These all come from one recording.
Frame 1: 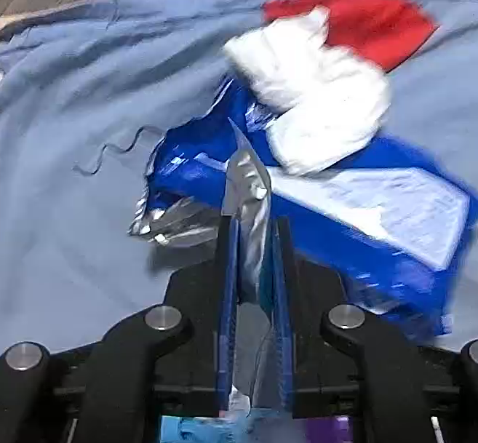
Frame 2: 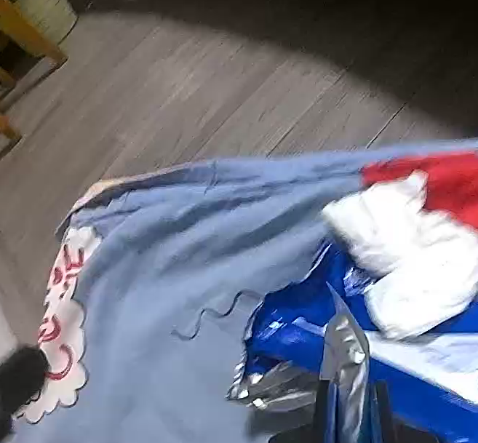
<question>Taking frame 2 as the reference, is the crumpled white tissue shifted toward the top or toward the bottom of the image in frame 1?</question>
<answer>toward the top</answer>
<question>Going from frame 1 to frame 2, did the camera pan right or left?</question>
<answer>left</answer>
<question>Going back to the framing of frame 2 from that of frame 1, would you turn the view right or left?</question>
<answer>left</answer>
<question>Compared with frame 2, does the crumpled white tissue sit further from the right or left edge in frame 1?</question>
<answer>right</answer>
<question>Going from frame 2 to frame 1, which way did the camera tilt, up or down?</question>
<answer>down</answer>
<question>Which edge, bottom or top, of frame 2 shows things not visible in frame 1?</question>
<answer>top</answer>
